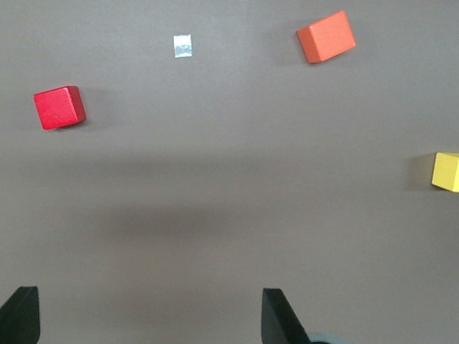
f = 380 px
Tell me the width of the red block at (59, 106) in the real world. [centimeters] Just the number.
5.9
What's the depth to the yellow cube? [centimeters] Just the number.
52.3
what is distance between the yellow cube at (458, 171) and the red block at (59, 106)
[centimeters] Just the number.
55.4
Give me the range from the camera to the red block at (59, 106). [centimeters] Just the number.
49.5
